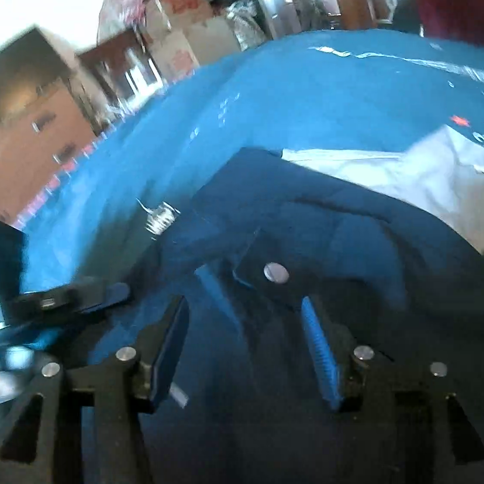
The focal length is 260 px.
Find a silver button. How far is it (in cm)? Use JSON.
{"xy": [275, 273], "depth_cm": 18.8}
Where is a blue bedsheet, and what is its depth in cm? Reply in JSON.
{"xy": [311, 93], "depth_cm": 37.8}
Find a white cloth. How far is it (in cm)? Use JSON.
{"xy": [462, 179], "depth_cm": 17.1}
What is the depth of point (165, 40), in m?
1.189
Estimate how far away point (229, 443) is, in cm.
12.0
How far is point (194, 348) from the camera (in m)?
0.173
